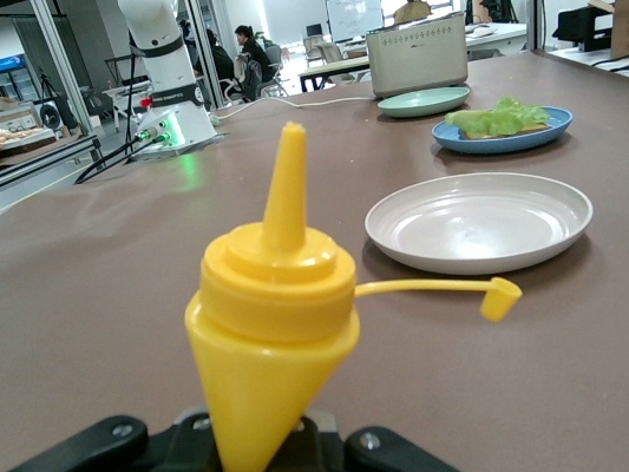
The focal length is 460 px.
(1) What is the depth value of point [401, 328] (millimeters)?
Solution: 333
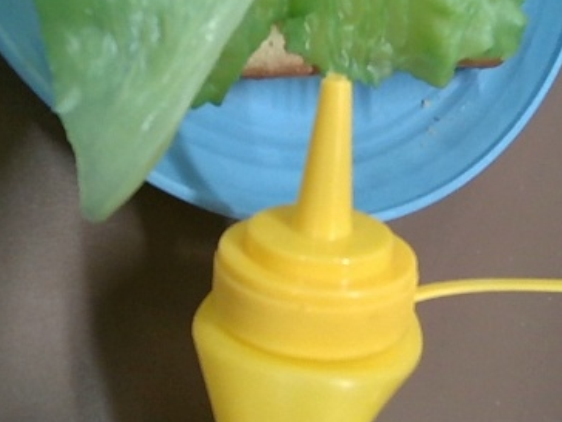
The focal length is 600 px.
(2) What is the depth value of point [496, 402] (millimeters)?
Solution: 258
